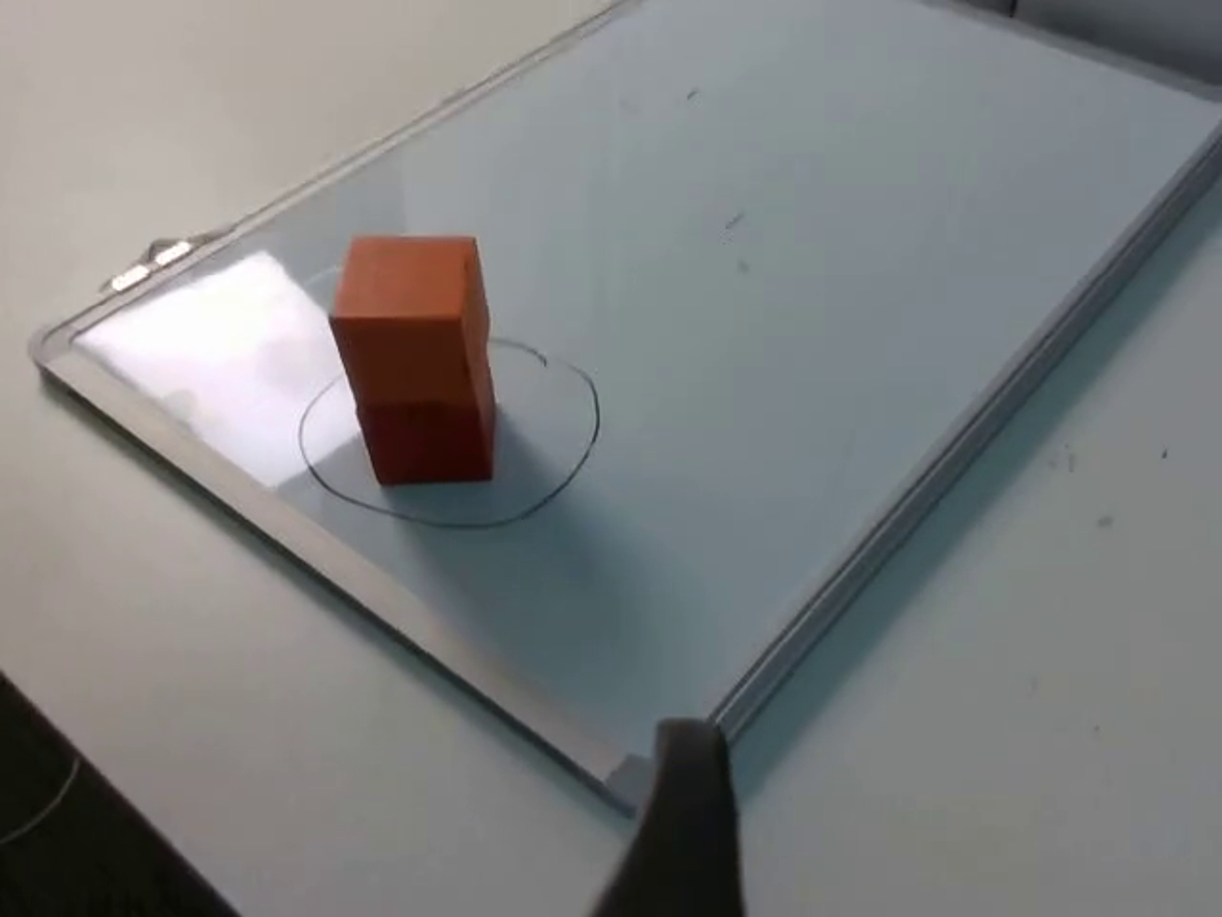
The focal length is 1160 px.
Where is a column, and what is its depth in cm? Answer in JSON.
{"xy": [417, 358], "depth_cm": 44.6}
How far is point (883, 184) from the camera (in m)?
0.648
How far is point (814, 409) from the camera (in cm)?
53.3
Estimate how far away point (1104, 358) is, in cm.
56.4
